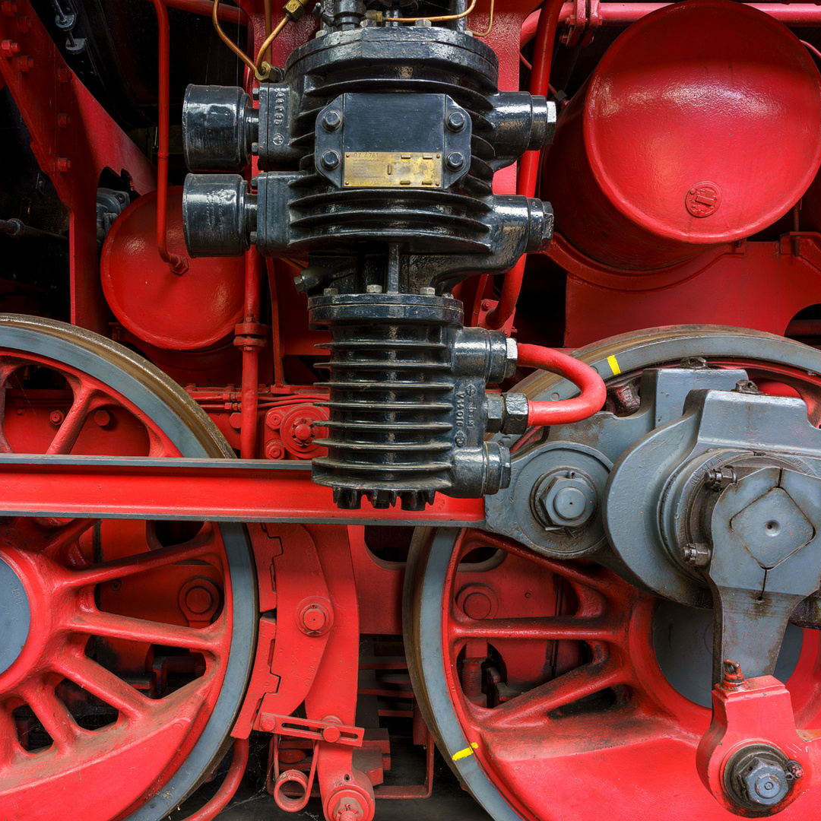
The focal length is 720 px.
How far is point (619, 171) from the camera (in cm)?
184.7
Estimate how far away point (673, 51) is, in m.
1.816
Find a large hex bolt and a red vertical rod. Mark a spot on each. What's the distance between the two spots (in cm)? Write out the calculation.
Large hex bolt: at (758, 777), depth ≈ 147.5 cm
Red vertical rod: at (249, 353), depth ≈ 191.6 cm
Offset across the image ≈ 140.0 cm
Depth offset = 191.6 − 147.5 = 44.1 cm
Straight-line distance = √(offset across the image² + depth offset²) = √(140.0² + 44.1²) = 146.8 cm
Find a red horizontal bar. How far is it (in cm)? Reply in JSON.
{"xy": [175, 492], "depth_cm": 172.4}
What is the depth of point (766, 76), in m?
1.802
